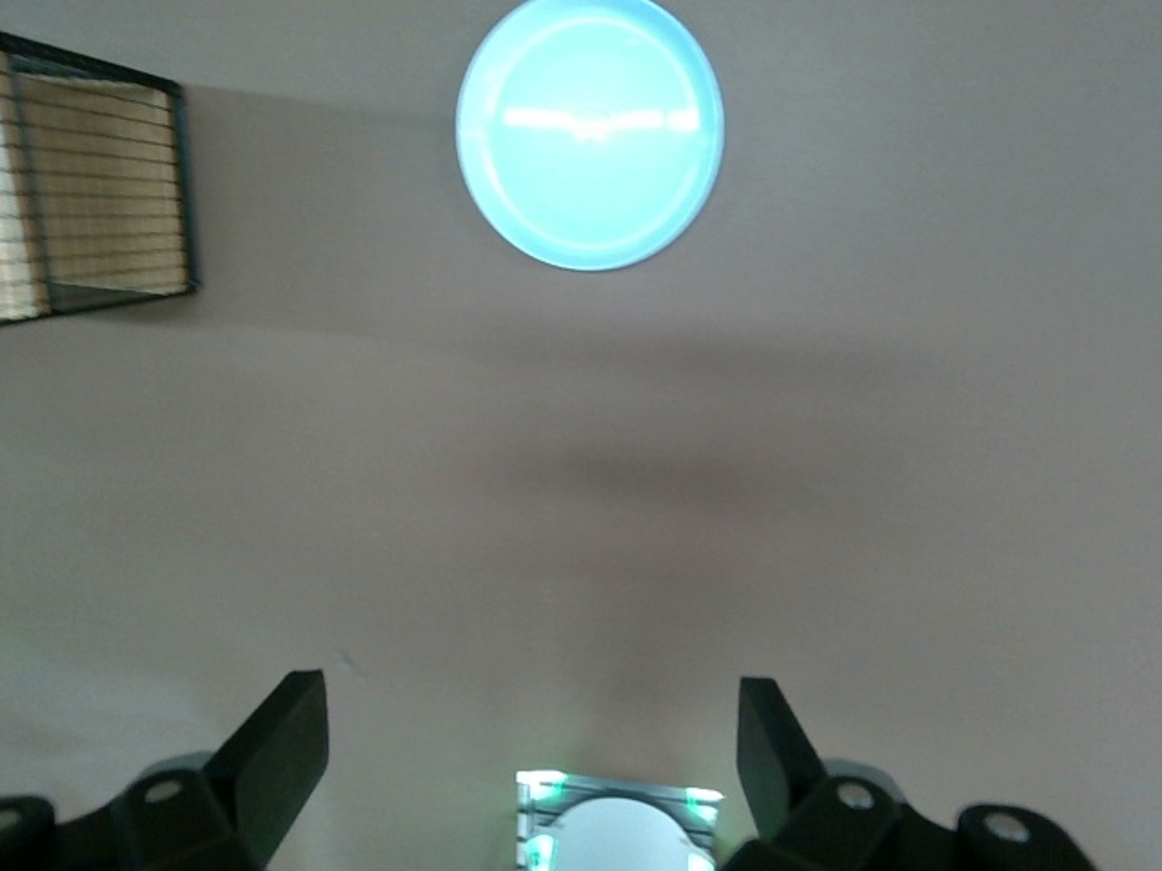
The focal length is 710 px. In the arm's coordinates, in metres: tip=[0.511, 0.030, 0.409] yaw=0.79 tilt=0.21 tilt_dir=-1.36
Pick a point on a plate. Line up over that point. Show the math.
Plate: pixel (590, 100)
Where the gripper would land: (627, 363)
Offset right in the image ~ -0.025 m
Offset up in the image ~ 0.190 m
Image right, in the arm's axes = (cos(yaw), sin(yaw)) = (cos(0.79), sin(0.79)) = (0.704, 0.710)
Image up, in the arm's axes = (-sin(yaw), cos(yaw)) = (-0.710, 0.704)
Move = offset right * image right + offset up * image up = -0.025 * (0.704, 0.710) + 0.190 * (-0.710, 0.704) = (-0.152, 0.116) m
Target = tip + move = (0.511, 0.030) + (-0.152, 0.116) = (0.359, 0.146) m
Distance to move = sqrt((-0.152)**2 + 0.116**2) = 0.191 m
Already lined up (within 0.02 m)? 0.191 >= 0.02, so no
